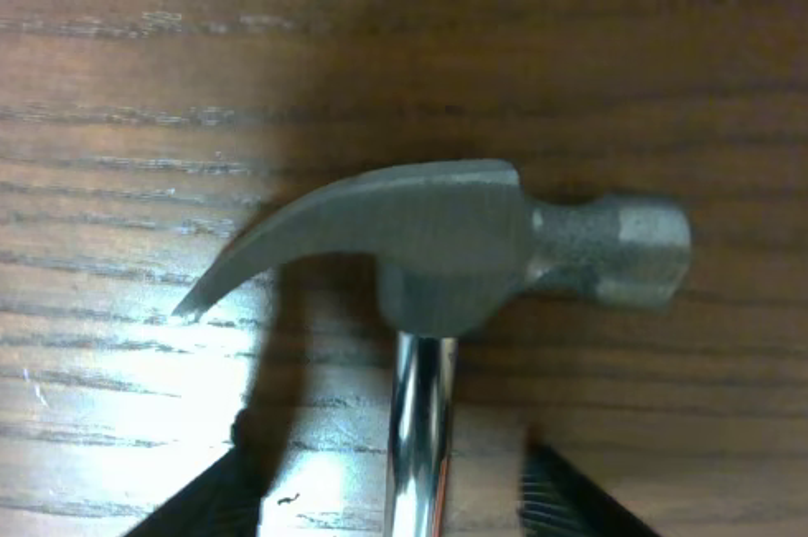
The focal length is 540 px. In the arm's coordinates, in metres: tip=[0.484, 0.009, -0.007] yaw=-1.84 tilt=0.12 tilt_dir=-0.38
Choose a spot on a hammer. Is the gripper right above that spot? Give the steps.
Hammer: pixel (470, 244)
Going straight down, the gripper lands at: (386, 490)
Offset right in the image ≈ 0.011 m
Offset up in the image ≈ 0.048 m
Image right, in the arm's axes = (cos(yaw), sin(yaw)) = (cos(-1.84), sin(-1.84)) = (-0.266, -0.964)
Image up, in the arm's axes = (-sin(yaw), cos(yaw)) = (0.964, -0.266)
Move = offset right × image right + offset up × image up = 0.011 × (-0.266, -0.964) + 0.048 × (0.964, -0.266) = (0.043, -0.023) m
New position = tip + move = (0.484, 0.009) + (0.043, -0.023) = (0.527, -0.014) m
Length of the move = √(0.043² + (-0.023)²) = 0.049 m
Lined up (within 0.02 m)? 0.049 ≥ 0.02, so no
